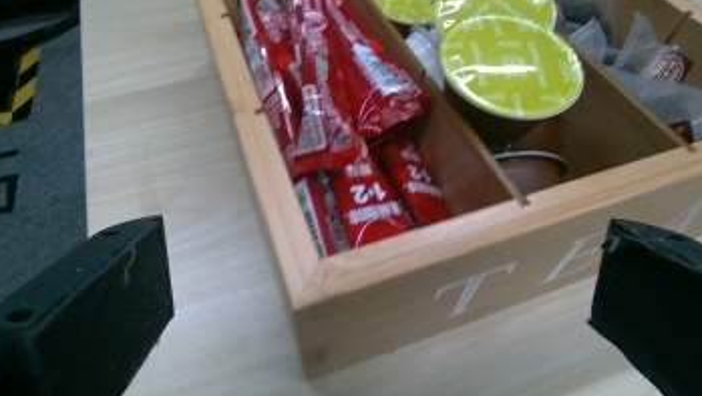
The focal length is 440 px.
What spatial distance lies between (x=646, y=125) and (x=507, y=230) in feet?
0.275

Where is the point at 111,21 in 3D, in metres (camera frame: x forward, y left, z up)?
(0.335, 0.185, 0.137)

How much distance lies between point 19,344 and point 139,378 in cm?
14.3

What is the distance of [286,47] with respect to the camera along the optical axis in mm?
194

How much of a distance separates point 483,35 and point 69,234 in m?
0.998

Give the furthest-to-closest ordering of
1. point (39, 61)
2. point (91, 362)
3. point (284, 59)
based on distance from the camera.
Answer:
point (39, 61), point (284, 59), point (91, 362)

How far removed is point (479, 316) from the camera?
19.0 cm

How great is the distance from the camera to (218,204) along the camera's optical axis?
0.753 ft

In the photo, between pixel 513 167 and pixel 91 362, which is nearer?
pixel 91 362

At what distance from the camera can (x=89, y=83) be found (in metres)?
0.290

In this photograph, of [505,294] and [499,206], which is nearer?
[499,206]

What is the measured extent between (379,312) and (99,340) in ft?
0.303

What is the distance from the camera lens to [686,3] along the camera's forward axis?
218 millimetres

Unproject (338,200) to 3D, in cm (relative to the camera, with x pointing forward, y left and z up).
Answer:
(16.1, 0.5, -0.1)

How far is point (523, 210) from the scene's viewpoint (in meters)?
0.140

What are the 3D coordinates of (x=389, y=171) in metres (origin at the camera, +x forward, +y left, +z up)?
(0.188, -0.016, 0.011)

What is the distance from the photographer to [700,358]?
0.216ft

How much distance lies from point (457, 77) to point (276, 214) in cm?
8.1

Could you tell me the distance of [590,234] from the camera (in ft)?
0.519

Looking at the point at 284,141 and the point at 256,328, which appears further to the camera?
the point at 256,328

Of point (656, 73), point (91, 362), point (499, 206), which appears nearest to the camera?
point (91, 362)

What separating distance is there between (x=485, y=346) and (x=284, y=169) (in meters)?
0.114

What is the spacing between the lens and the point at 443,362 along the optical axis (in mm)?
181
